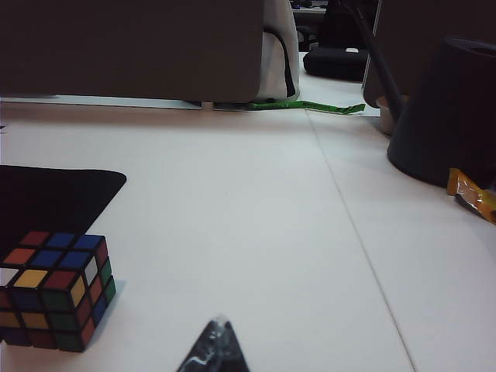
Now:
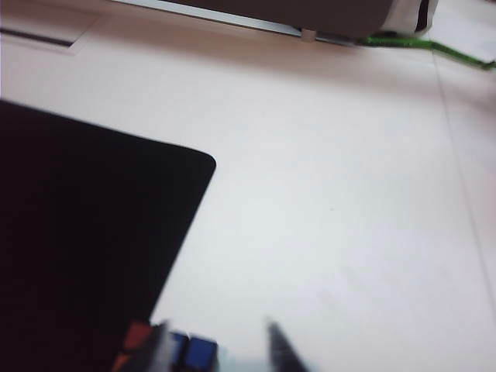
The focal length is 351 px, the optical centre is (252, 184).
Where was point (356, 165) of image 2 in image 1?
[248, 170]
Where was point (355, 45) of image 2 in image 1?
[245, 110]
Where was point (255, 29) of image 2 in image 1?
[165, 108]
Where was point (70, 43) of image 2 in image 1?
[3, 127]
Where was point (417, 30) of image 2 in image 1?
[289, 95]
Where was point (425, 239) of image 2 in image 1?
[305, 203]
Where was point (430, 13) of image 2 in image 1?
[295, 82]
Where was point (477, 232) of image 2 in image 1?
[345, 196]
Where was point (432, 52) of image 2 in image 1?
[305, 109]
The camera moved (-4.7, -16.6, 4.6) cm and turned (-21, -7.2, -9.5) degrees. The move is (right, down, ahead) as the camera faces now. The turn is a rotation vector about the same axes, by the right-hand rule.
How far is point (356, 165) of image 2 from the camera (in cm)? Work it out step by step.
Same point in image 1: (248, 170)
Lens distortion: small
Without the rotation = (248, 170) rotated by (21, 7.2, 9.5) degrees = (308, 36)
Shift in y = 36 − 165 = -129 px
Pixels from centre = 36 − 184 = -148 px
Depth = (focal length × move down − pixels from centre × move ahead) ÷ shift = (351 × (-16.6) − (-148) × 4.6) ÷ (-129) = (-5826.6 − (-680.8)) ÷ (-129) = -5145.8 ÷ (-129) = 39.9 cm
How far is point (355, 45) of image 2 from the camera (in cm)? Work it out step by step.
Same point in image 1: (245, 110)
Lens distortion: small
Without the rotation = (245, 110) rotated by (21, 7.2, 9.5) degrees = (319, -40)
Shift in y = -40 − 45 = -85 px
Pixels from centre = -40 − 184 = -224 px
Depth = (focal length × move down − pixels from centre × move ahead) ÷ shift = (351 × (-16.6) − (-224) × 4.6) ÷ (-85) = (-5826.6 − (-1030.4)) ÷ (-85) = -4796.2 ÷ (-85) = 56.4 cm
